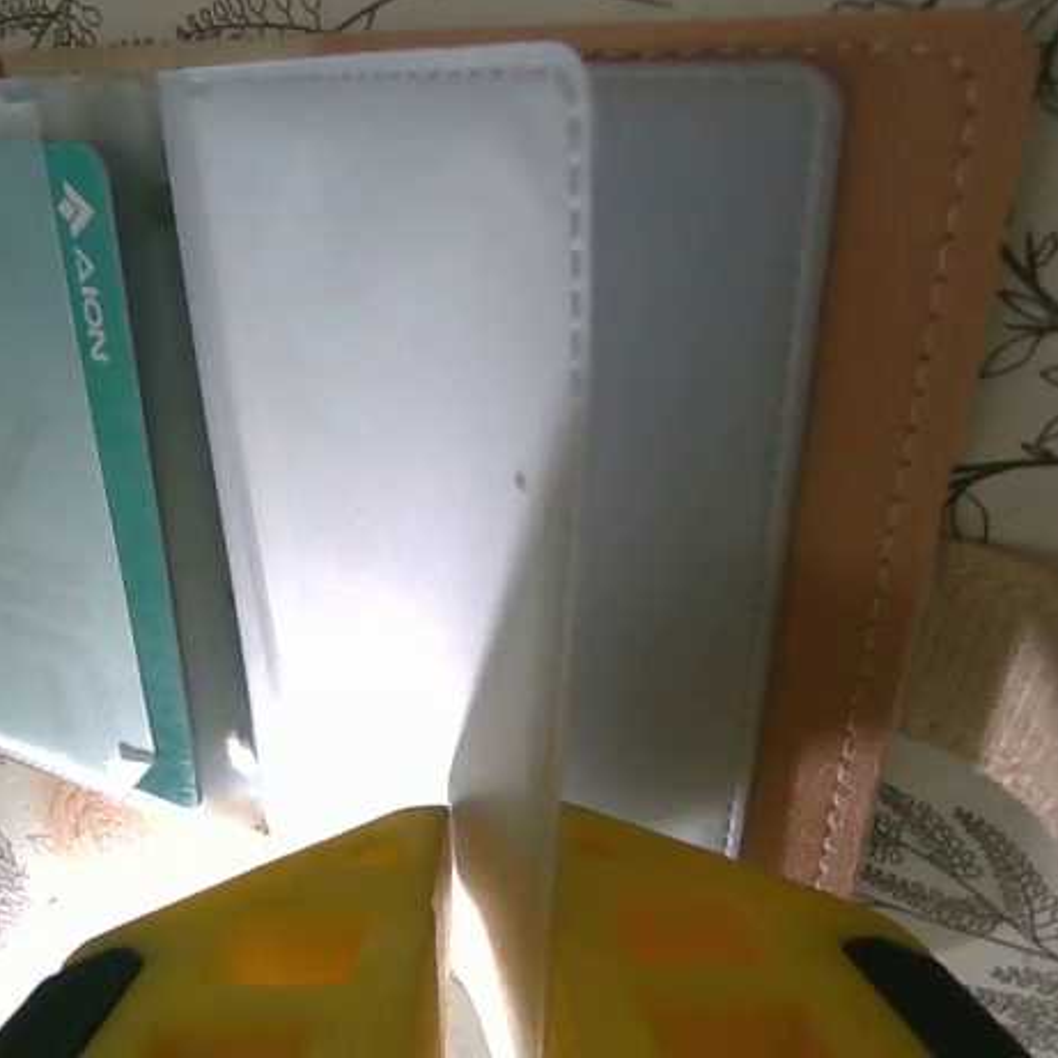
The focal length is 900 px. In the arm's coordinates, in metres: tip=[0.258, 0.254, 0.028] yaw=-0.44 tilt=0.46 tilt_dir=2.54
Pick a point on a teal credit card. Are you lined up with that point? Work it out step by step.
Teal credit card: at (74, 168)
Spot straight below the gripper: (488, 847)
Error right in the picture ≈ -0.047 m
Error up in the picture ≈ 0.067 m
Picture right, in the arm's axes = (cos(yaw), sin(yaw)) = (cos(-0.44), sin(-0.44)) = (0.905, -0.426)
Picture up, in the arm's axes = (-sin(yaw), cos(yaw)) = (0.426, 0.905)
Move = error right × picture right + error up × picture up = -0.047 × (0.905, -0.426) + 0.067 × (0.426, 0.905) = (-0.014, 0.081) m
Target = tip + move = (0.258, 0.254) + (-0.014, 0.081) = (0.244, 0.335) m
Distance to move = √((-0.014)² + 0.081²) = 0.082 m
Lined up (within 0.02 m)? 0.082 ≥ 0.02, so no
